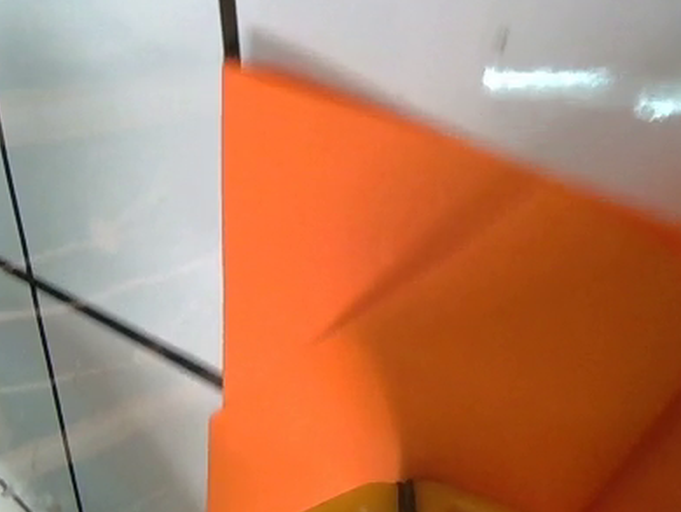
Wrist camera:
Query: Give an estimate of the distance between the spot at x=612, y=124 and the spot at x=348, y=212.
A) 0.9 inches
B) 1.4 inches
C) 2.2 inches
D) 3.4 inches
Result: B)
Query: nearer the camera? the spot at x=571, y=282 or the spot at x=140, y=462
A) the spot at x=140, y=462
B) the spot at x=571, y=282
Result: B)
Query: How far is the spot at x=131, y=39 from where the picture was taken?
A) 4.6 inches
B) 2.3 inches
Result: A)
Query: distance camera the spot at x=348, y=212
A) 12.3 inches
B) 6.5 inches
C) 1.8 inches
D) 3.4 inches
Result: D)
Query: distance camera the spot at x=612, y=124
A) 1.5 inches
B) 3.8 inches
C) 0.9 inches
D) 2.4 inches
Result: D)
